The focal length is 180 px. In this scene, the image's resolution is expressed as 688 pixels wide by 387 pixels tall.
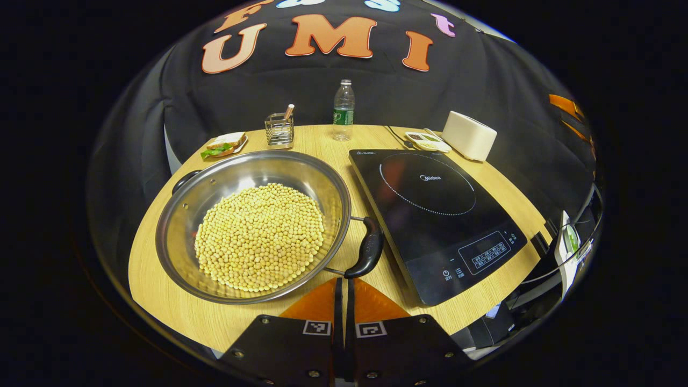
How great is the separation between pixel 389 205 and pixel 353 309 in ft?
0.58

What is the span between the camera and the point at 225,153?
1.319 ft

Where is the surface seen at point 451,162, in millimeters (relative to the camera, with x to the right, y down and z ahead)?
(273, -98, 366)

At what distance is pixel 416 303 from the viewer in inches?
5.39

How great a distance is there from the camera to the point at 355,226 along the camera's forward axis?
0.878ft

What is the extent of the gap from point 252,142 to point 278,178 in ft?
1.11

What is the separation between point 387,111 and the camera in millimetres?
701

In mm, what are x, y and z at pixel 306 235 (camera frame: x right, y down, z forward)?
(-50, 60, 226)

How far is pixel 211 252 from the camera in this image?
0.18 m

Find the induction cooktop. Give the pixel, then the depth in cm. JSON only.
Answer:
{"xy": [435, 215], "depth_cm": 22.7}

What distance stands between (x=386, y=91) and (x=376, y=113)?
138 mm

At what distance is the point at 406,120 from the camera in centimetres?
74.6

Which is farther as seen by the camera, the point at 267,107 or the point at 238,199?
the point at 267,107

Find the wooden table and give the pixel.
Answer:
(161, 279)

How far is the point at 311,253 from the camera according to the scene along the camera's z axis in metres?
0.20

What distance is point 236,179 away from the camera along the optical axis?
0.27m

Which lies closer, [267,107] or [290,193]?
[290,193]

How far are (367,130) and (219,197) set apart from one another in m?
0.58

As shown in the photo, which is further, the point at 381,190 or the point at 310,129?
the point at 310,129
